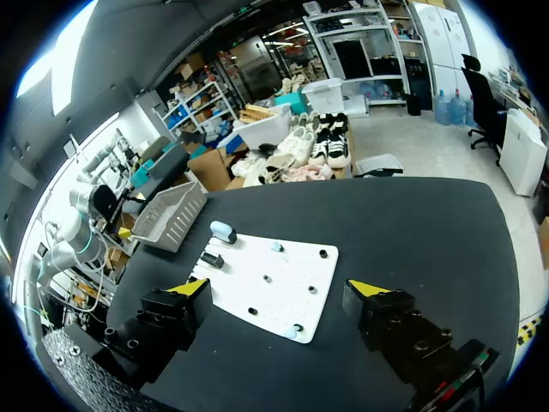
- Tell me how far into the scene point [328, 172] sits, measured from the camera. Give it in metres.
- 0.701 m
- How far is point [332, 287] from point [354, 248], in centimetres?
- 7.5 cm
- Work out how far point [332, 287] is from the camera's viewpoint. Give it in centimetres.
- 24.7 cm
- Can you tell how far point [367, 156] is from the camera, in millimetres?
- 1622 mm
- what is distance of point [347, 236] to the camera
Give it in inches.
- 11.6 in
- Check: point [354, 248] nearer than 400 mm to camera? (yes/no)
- yes
